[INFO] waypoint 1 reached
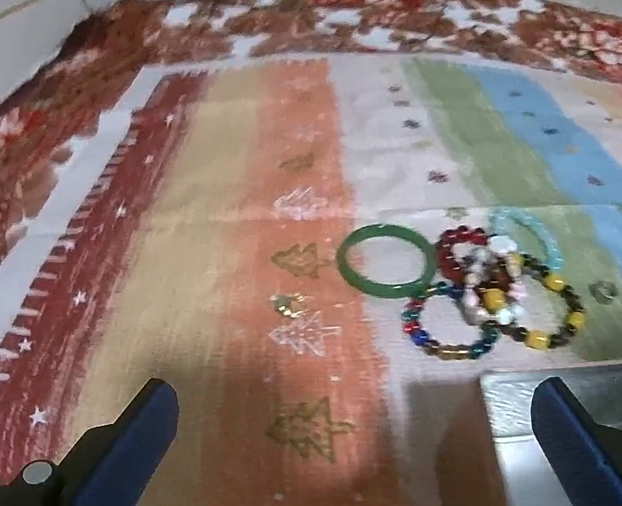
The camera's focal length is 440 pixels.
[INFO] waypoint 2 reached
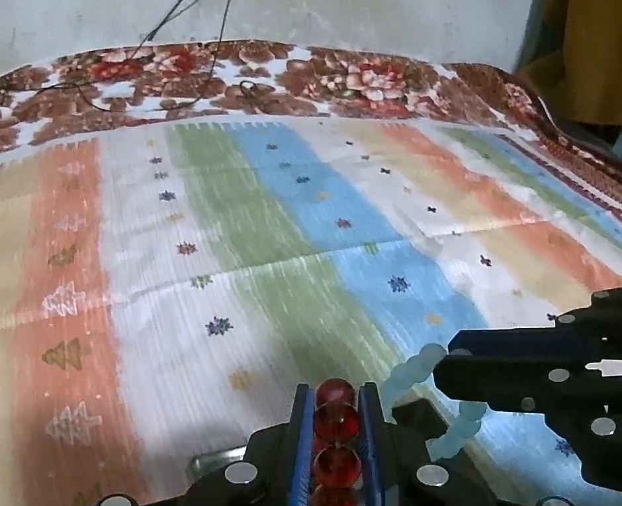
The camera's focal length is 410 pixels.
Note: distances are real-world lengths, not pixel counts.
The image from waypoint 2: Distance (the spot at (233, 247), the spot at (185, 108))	47.6cm
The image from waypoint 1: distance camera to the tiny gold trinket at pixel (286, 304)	28.5cm
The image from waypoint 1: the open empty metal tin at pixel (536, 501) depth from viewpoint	17.4cm
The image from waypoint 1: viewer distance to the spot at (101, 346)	25.9cm
